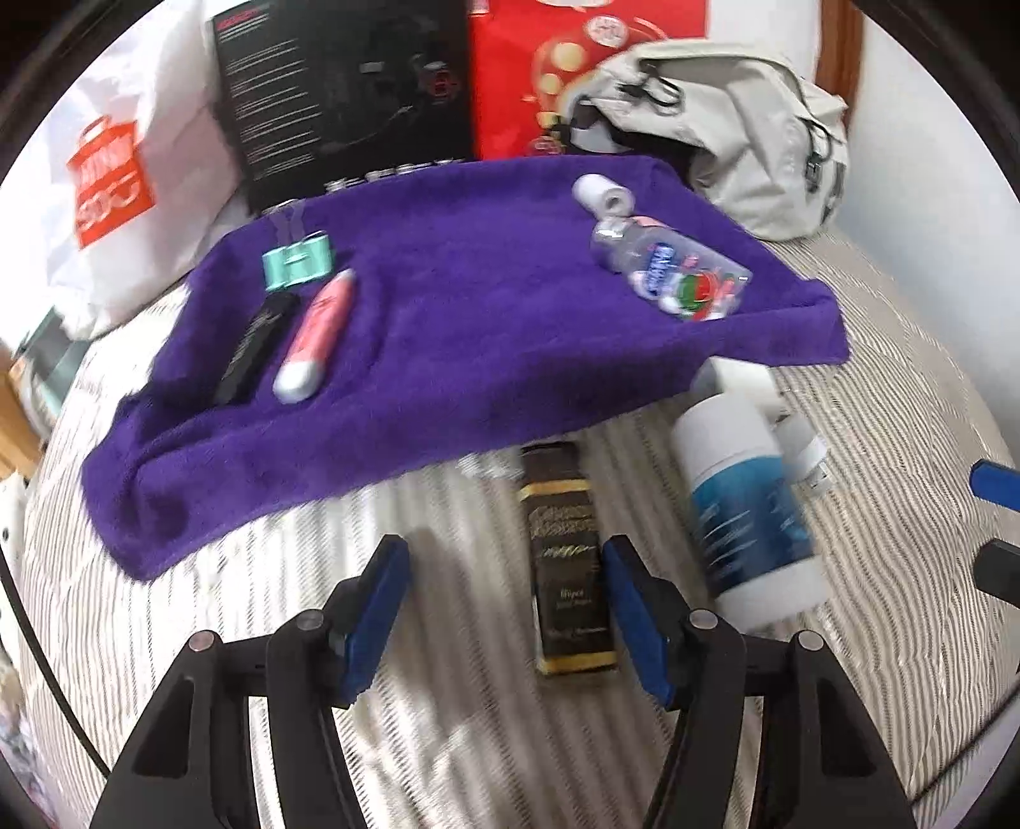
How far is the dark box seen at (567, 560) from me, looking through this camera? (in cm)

10.6 centimetres

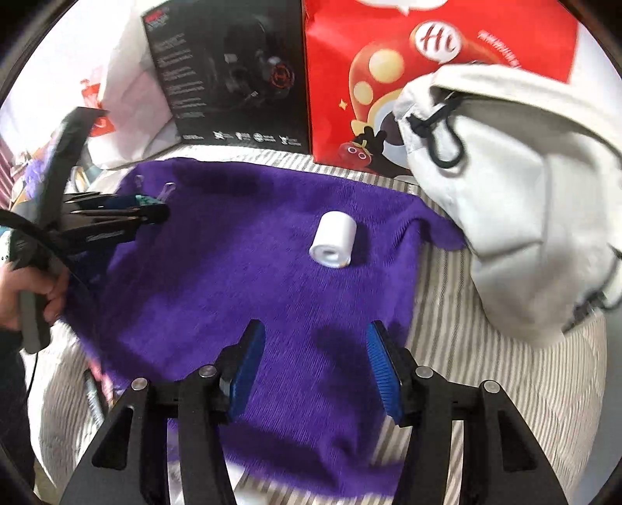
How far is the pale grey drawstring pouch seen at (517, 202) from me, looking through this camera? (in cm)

9.4 centimetres

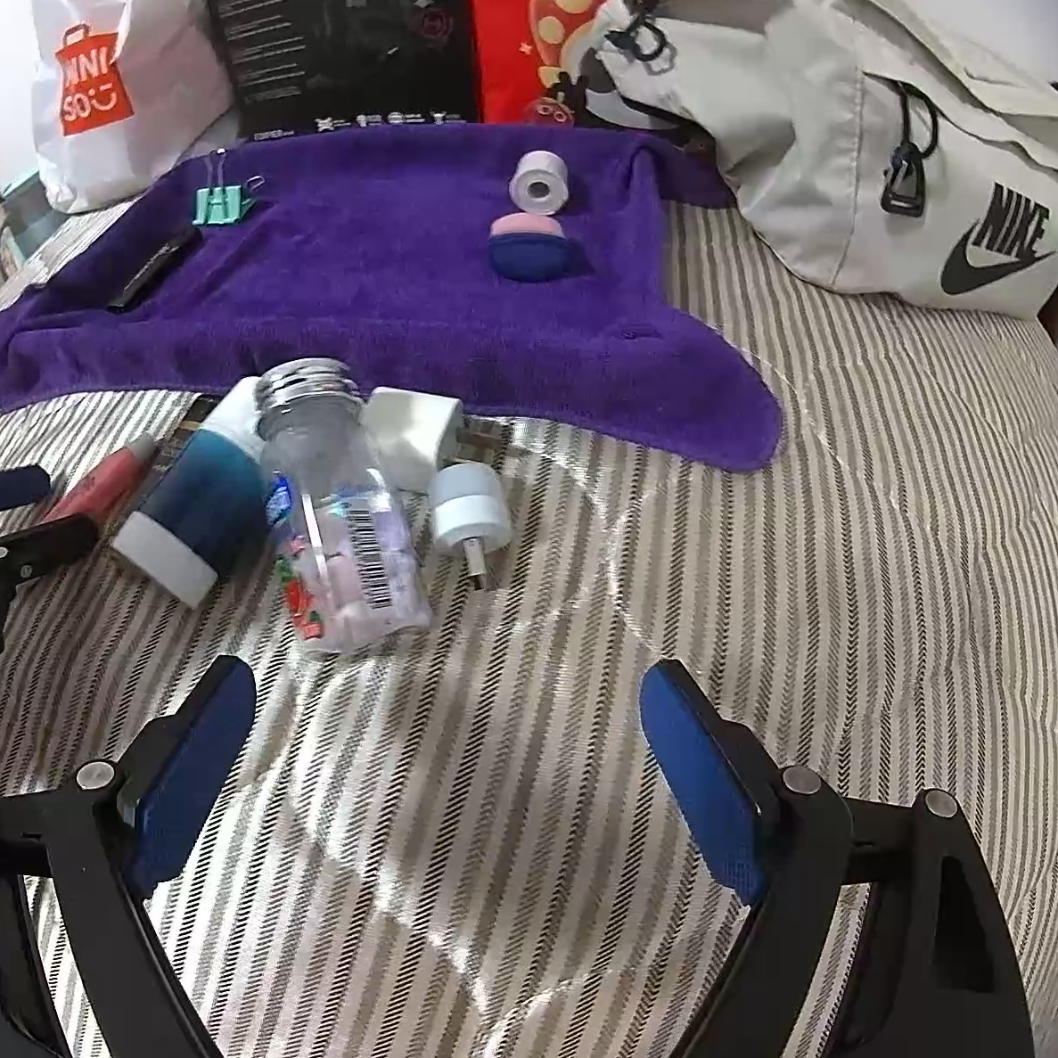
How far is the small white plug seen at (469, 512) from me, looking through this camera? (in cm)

15.5 centimetres

